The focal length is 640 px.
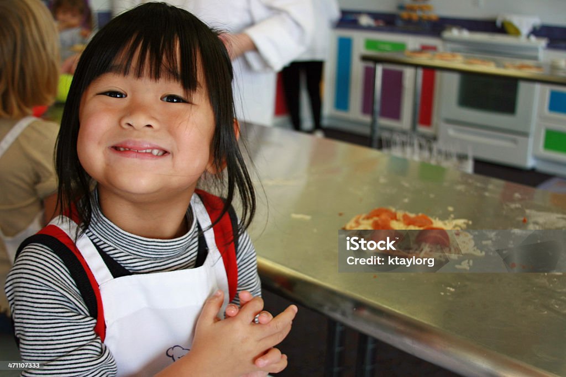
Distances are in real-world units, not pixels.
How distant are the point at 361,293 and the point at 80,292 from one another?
377 millimetres

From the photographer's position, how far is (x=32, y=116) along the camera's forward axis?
137 centimetres

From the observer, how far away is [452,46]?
450cm

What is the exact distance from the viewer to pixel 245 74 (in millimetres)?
1934

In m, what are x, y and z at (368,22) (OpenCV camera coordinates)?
(0.72, -1.41, 5.39)

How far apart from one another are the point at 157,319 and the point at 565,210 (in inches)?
32.0

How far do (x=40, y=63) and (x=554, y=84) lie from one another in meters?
2.36

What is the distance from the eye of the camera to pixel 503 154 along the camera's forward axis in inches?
174

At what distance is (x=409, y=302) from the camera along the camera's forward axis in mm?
870

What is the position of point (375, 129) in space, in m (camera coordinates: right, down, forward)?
(0.54, -0.35, 3.74)

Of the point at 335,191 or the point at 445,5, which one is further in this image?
the point at 445,5

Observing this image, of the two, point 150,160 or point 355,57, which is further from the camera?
point 355,57

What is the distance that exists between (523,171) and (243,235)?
3754 mm

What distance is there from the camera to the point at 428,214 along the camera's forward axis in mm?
1205

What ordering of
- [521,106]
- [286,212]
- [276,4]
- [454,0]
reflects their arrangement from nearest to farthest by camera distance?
1. [286,212]
2. [276,4]
3. [521,106]
4. [454,0]

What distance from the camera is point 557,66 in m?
3.08

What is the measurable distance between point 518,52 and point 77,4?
279cm

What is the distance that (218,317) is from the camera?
93 cm

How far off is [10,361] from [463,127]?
4.04m

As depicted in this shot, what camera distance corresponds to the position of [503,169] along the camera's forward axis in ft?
14.5

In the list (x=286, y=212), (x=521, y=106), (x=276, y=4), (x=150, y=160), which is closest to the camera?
(x=150, y=160)

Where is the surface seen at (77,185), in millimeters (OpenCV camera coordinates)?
(-298, -4, 920)

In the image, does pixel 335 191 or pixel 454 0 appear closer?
pixel 335 191
